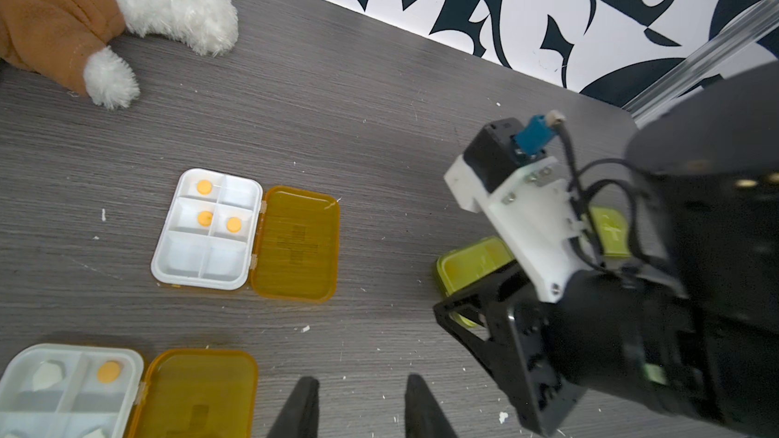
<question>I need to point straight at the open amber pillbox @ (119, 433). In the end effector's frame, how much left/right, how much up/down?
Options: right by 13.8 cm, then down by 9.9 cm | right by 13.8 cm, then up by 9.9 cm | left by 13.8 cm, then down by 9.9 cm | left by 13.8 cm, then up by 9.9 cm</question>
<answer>left by 13.8 cm, then down by 9.9 cm</answer>
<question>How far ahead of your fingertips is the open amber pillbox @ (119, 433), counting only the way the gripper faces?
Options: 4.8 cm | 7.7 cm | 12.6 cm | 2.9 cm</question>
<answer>4.8 cm</answer>
